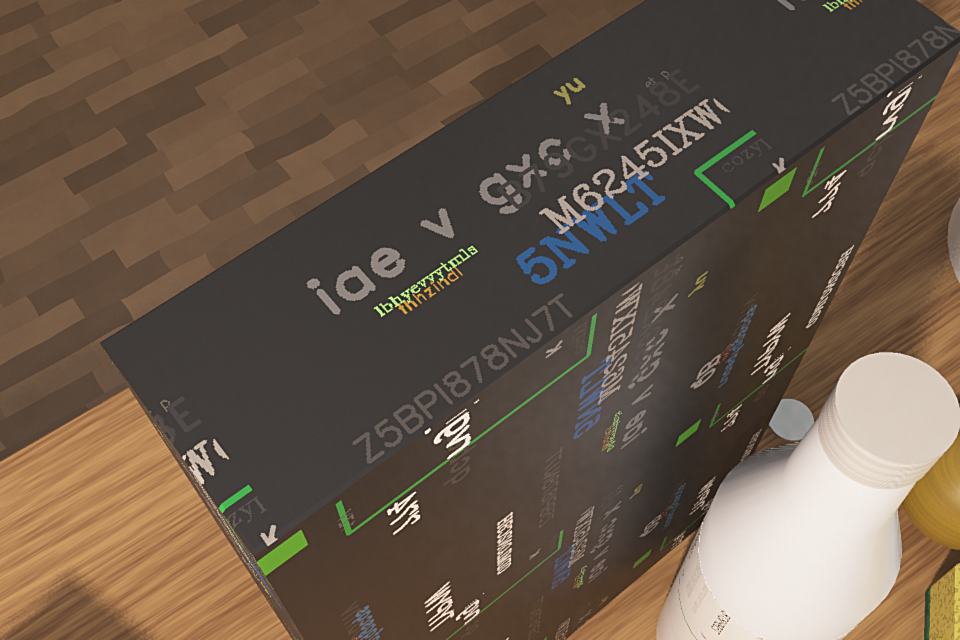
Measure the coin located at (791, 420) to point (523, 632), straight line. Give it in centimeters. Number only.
19.0
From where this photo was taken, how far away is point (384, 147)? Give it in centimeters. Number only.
137.1
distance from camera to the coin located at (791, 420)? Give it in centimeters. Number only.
51.8
